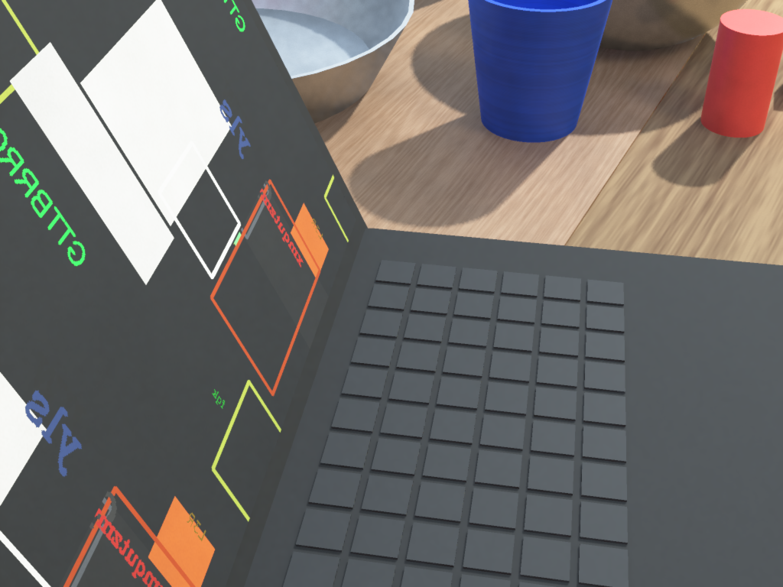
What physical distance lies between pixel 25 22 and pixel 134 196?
0.061 m

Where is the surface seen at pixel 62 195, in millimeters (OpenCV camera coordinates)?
(-95, -28, 298)

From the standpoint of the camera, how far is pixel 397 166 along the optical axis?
575 millimetres

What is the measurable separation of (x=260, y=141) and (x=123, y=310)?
13.1cm

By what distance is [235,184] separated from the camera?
39.4cm

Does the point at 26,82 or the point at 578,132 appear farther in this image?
the point at 578,132

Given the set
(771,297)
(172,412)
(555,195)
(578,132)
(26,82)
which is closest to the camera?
(26,82)

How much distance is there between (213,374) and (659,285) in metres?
0.218

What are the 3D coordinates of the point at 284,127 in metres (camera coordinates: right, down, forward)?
(-0.046, -0.072, 0.445)

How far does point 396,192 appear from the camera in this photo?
553 mm

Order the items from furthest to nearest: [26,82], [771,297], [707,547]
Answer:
[771,297]
[707,547]
[26,82]

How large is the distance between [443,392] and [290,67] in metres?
0.329

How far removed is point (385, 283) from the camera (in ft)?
1.536

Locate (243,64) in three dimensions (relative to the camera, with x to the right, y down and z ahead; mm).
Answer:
(-61, -94, 423)

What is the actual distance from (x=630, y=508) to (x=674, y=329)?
106 mm

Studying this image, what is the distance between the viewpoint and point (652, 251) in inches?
20.14

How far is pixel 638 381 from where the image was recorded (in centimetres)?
41.6

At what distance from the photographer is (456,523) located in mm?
358

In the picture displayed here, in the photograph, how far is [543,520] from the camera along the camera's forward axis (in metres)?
0.358

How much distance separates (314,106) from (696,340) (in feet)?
0.885

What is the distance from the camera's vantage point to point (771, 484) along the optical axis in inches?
14.63

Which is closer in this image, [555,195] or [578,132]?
[555,195]

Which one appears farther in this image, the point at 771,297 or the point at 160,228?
the point at 771,297
